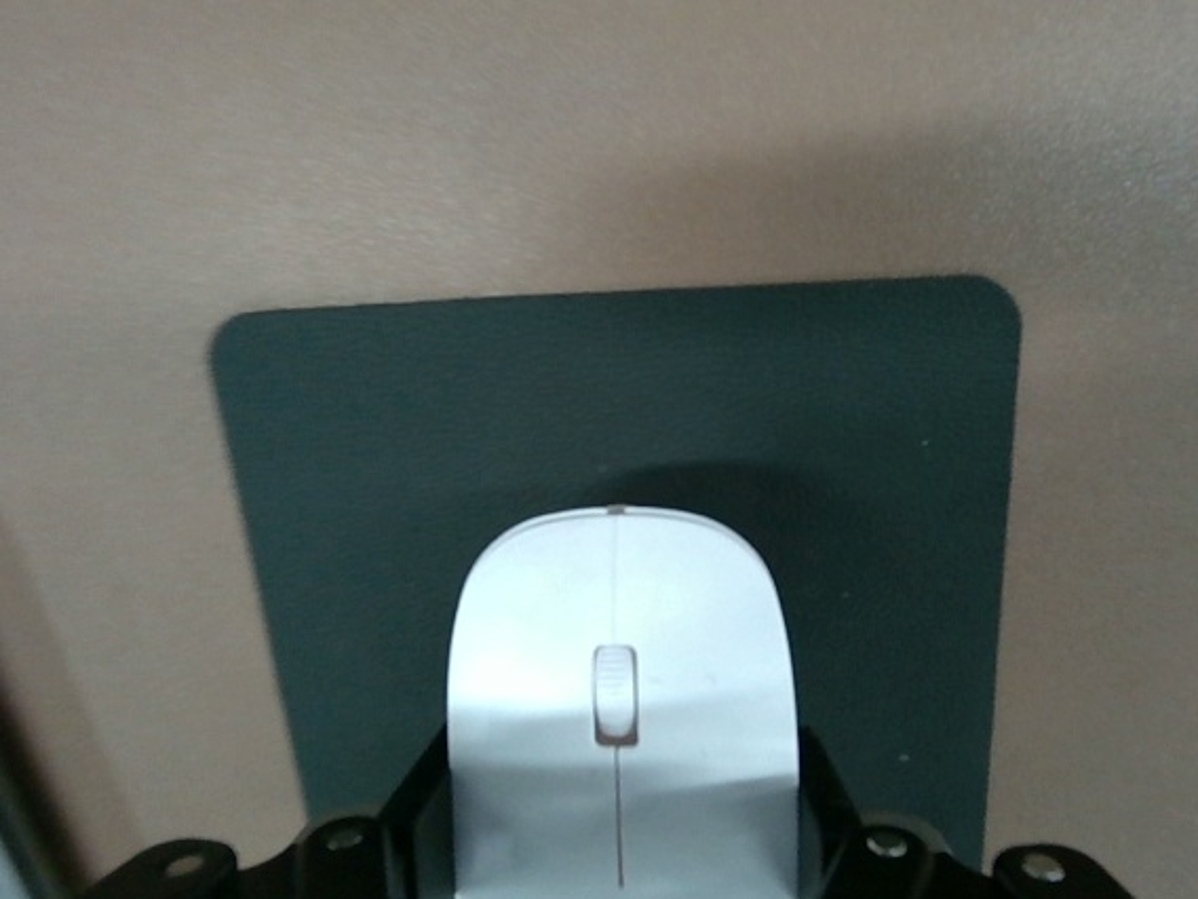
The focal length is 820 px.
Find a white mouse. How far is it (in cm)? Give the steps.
Location: (621, 703)
Edge pixels: (450, 742), (796, 742)
Size in the image = 796 − 450 = 346 px
Physical size ≈ 5.7 cm
Distance = focal length × physical size / size in the image = 820 × 5.7 / 346 = 13.5 cm
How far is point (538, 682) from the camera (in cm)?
13.3
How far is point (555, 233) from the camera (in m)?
0.158
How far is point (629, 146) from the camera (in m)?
0.153
